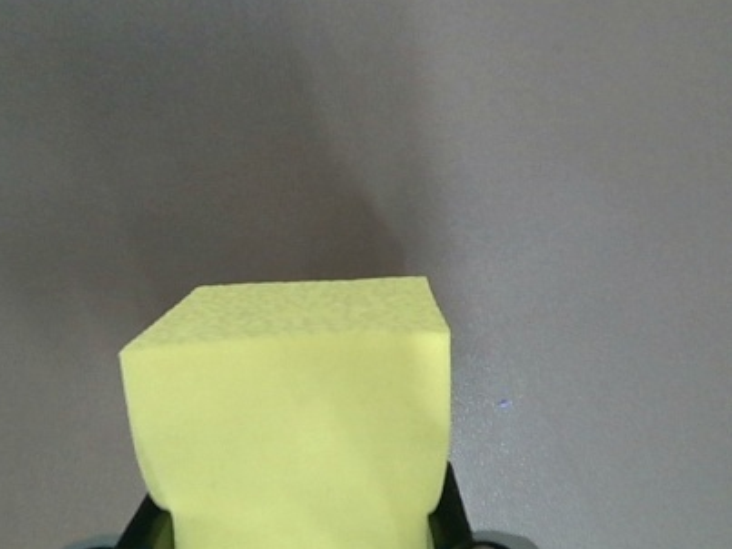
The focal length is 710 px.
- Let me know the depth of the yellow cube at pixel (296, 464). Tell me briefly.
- Looking through the camera, the yellow cube at pixel (296, 464) is about 12.7 centimetres away.
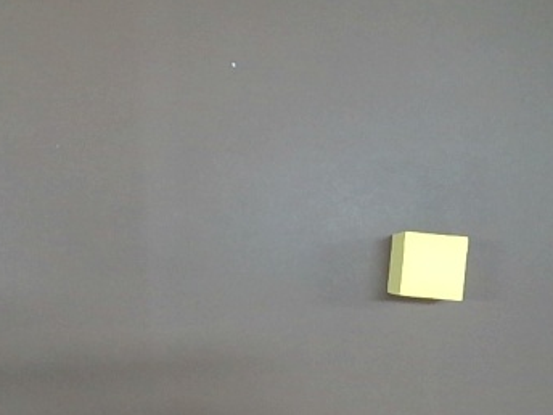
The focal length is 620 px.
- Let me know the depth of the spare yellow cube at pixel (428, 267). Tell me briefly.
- Looking through the camera, the spare yellow cube at pixel (428, 267) is about 60.8 centimetres away.
